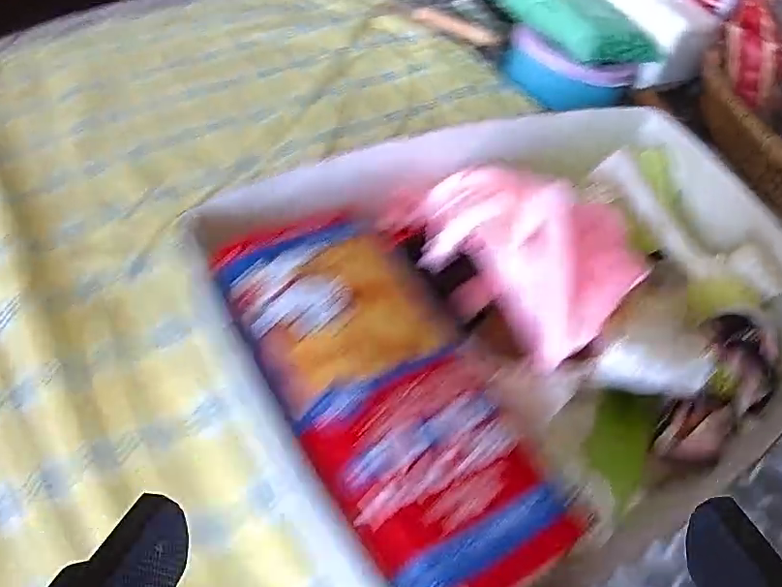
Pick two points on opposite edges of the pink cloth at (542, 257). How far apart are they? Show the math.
True size ~ 8.9 cm
Endpoints: (453, 175), (608, 318)
Size in the image = sqrt((608 - 453)**2 + (318 - 175)**2) = 211 px
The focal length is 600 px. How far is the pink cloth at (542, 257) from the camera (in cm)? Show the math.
Distance from the camera = focal length * true size / size in the image = 600 * 8.9 / 211 = 25.3 cm
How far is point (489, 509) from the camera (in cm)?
17.8
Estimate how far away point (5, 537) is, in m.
0.194
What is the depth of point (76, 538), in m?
0.203
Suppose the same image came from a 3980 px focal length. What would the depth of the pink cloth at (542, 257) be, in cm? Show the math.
Distance from the camera = focal length * true size / size in the image = 3980 * 8.9 / 211 = 167.9 cm
